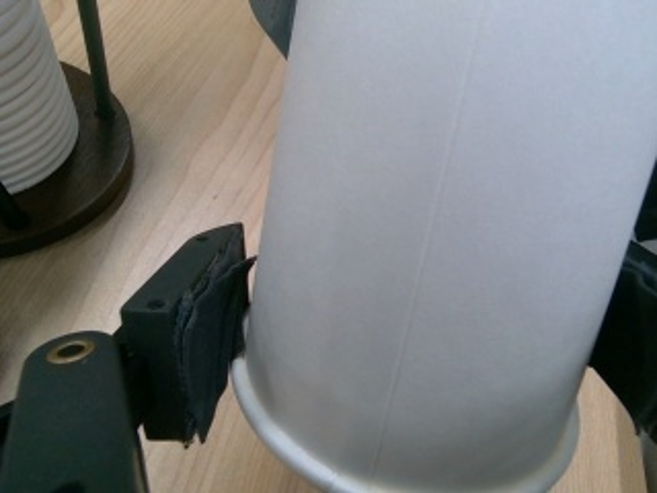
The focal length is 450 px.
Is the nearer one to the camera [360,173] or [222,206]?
[360,173]

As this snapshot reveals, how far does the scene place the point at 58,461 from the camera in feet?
0.16

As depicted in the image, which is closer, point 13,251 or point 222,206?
point 13,251

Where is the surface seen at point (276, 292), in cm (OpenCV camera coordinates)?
(-0.8, 0.7, 7.3)

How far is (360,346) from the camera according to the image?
6.5cm

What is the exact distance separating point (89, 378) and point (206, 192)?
165 millimetres

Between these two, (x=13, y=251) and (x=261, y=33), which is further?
(x=261, y=33)

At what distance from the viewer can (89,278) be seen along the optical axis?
183 millimetres

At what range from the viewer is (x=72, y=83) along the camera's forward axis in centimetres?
21.8

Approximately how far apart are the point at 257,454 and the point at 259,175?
129 millimetres

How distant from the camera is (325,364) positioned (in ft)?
0.23

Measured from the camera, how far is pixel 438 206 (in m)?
0.06

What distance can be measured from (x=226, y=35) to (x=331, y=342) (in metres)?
0.26

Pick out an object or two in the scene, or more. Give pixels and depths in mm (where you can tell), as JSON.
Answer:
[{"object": "dark wire-and-wood holder", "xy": [76, 175]}, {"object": "cup", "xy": [456, 206], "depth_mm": 57}]

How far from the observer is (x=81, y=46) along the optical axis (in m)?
0.25

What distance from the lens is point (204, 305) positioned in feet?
0.24

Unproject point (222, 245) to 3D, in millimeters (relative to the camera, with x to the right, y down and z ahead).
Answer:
(-19, 0, 83)

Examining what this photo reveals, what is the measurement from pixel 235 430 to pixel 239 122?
15.6 cm
